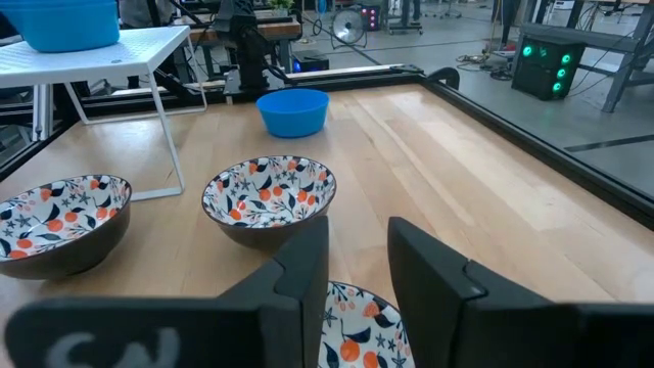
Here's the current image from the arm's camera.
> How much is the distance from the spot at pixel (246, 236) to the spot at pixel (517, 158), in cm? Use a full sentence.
A straight line from the spot at pixel (246, 236) to the spot at pixel (517, 158) would be 39.0 cm long.
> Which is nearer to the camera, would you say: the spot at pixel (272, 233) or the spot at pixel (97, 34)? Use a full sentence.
From the camera's viewpoint, the closer of the spot at pixel (272, 233) and the spot at pixel (97, 34) is the spot at pixel (272, 233).
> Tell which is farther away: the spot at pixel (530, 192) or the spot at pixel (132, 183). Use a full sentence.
In this photo, of the spot at pixel (530, 192) and the spot at pixel (132, 183), the more distant one is the spot at pixel (132, 183).
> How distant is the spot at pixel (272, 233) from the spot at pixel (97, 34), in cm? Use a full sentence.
Measured in 3D, the distance from the spot at pixel (97, 34) to the spot at pixel (272, 233) is 39.2 cm.
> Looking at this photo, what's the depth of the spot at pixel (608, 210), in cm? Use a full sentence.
The range from the camera to the spot at pixel (608, 210) is 35.2 cm.
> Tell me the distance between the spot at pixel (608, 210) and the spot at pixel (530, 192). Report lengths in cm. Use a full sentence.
Measured in 3D, the distance from the spot at pixel (608, 210) to the spot at pixel (530, 192) is 7.5 cm.
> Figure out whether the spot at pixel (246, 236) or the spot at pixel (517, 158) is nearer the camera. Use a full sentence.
Looking at the spot at pixel (517, 158) and the spot at pixel (246, 236), what sits nearer the lens is the spot at pixel (246, 236).
